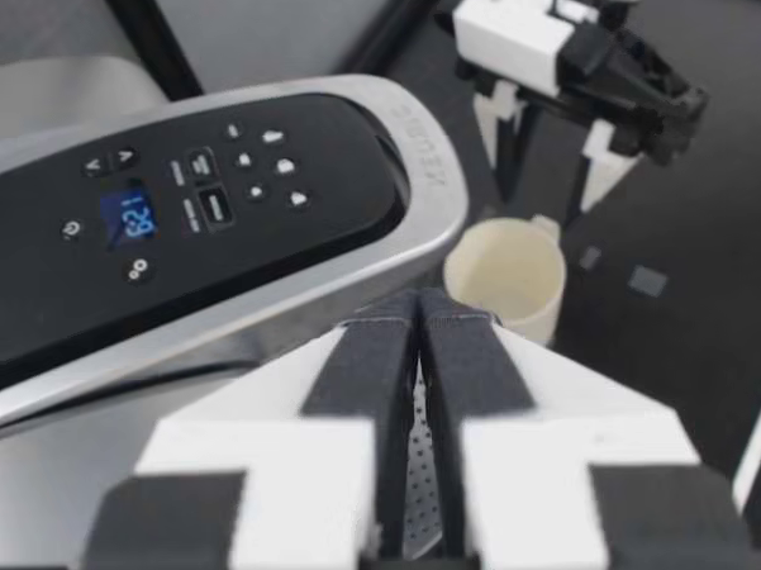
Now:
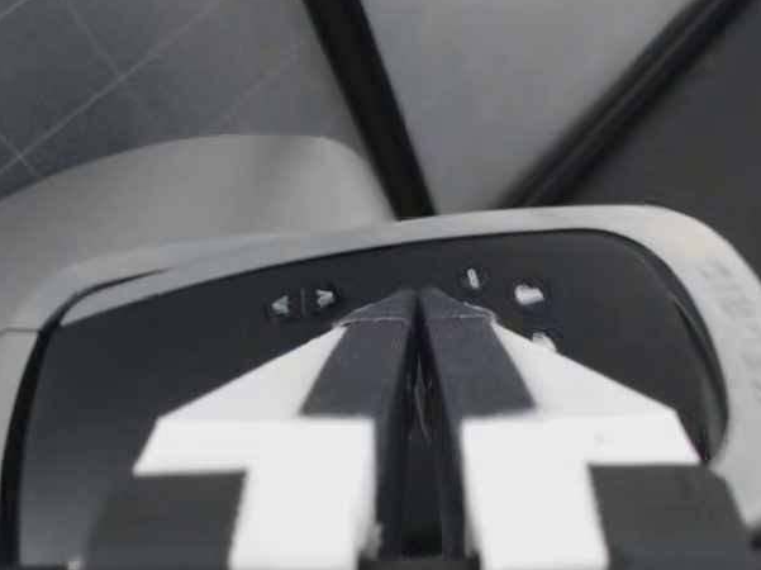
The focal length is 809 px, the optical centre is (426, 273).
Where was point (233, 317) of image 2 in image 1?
[58, 179]
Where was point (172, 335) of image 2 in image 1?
[12, 197]
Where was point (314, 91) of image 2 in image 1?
[101, 32]
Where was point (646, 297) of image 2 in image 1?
[353, 130]
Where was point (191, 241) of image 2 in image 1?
[14, 136]
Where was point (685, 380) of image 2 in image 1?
[381, 177]
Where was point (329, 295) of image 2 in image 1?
[129, 154]
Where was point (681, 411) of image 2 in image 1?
[379, 195]
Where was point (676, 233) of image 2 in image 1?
[375, 90]
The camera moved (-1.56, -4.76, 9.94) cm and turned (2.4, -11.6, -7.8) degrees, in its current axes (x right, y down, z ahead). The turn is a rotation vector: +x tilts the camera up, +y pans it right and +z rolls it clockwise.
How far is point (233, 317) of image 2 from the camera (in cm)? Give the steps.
Match in image 1: (58, 179)
Lens distortion: small
Without the rotation = (58, 179) rotated by (-2.4, 11.6, 7.8) degrees = (255, 183)
Disparity in y = 183 - 317 = -134 px
Pixels from centre = 183 - 273 = -90 px
Depth = (focal length · move down - pixels from centre · move ahead) / disparity = (809 · (-4.76) - (-90) · 9.94) / (-134) = (-3850.84 - (-894.6)) / (-134) = -2956.24 / (-134) = 22.1 cm
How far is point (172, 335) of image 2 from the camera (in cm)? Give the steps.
Match in image 1: (12, 197)
Lens distortion: small
Without the rotation = (12, 197) rotated by (-2.4, 11.6, 7.8) degrees = (213, 195)
Disparity in y = 195 - 335 = -140 px
Pixels from centre = 195 - 273 = -78 px
Depth = (focal length · move down - pixels from centre · move ahead) / disparity = (809 · (-4.76) - (-78) · 9.94) / (-140) = (-3850.84 - (-775.32)) / (-140) = -3075.52 / (-140) = 22.0 cm
